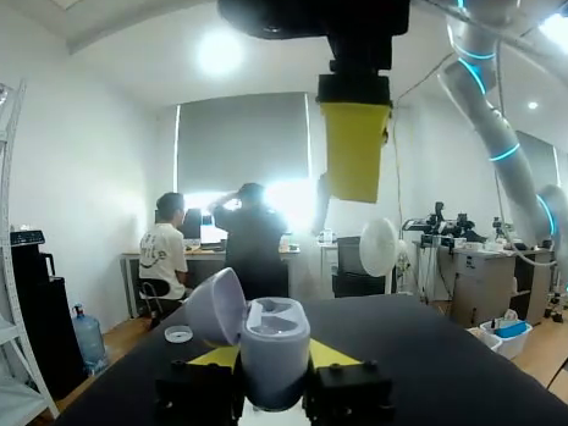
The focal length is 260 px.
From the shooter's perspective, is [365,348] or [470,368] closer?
[470,368]

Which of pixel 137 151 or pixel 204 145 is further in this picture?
pixel 204 145

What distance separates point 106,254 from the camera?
1934mm

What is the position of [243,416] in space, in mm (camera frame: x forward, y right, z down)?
(224, -45, 232)

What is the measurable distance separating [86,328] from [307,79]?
9.918 ft

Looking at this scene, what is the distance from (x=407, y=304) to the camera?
2.004ft

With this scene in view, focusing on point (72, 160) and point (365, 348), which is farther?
point (72, 160)

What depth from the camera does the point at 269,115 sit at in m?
2.849

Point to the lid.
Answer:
(219, 306)

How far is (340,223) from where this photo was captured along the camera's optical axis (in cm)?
284.3

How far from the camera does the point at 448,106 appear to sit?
105.27 inches

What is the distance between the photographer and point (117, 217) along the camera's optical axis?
214.2 cm

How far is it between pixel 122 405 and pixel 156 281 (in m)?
1.498

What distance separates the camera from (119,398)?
227 mm

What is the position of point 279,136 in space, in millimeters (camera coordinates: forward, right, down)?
(2841, -50, -879)

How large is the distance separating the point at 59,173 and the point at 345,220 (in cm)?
283.8

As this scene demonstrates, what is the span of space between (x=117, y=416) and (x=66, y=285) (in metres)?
1.915

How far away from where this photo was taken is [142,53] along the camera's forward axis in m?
1.721
